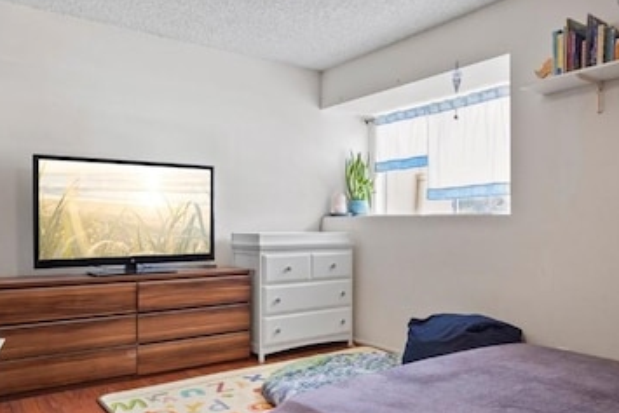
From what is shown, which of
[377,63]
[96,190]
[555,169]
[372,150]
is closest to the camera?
[555,169]

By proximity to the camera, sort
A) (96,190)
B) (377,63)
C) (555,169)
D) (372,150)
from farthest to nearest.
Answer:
(372,150)
(377,63)
(96,190)
(555,169)

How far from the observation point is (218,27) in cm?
388

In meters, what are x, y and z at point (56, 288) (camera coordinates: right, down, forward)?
(-1.52, 0.50, 3.28)

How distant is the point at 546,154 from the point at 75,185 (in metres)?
2.98

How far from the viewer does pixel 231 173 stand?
441cm

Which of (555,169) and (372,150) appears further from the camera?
(372,150)

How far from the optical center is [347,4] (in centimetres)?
342

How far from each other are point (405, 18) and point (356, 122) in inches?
60.3

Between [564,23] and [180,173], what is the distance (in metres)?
2.74

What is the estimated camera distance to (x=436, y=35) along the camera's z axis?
376 centimetres

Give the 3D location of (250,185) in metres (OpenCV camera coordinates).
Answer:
(-0.49, -0.18, 4.51)

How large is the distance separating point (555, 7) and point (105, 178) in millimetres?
3033

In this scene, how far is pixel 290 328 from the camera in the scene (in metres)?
4.02

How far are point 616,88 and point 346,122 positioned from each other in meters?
2.69

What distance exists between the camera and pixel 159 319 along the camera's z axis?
3610mm

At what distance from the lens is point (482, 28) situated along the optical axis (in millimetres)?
3407

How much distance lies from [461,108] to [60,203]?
3.01 metres

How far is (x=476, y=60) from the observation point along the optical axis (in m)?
3.45

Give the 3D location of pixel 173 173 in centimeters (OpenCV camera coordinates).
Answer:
(-98, -24, 391)

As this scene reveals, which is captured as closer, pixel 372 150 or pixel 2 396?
pixel 2 396

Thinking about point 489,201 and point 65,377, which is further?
point 489,201

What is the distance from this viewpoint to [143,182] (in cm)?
378
